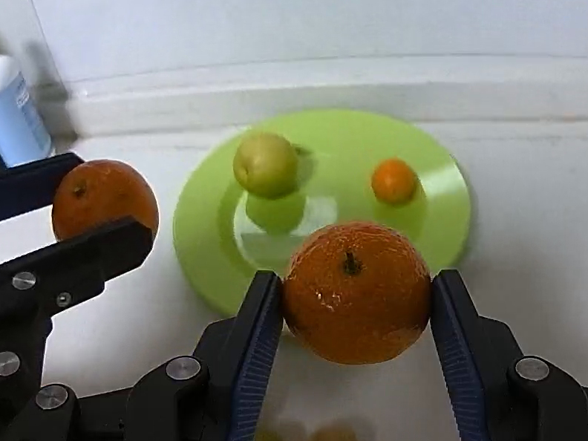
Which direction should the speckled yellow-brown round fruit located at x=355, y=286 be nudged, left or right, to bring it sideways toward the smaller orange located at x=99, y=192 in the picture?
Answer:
left
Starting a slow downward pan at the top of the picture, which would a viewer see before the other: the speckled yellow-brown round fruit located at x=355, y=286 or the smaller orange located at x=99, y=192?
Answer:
the smaller orange
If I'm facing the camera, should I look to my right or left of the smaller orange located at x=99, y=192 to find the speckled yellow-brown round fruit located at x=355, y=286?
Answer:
left
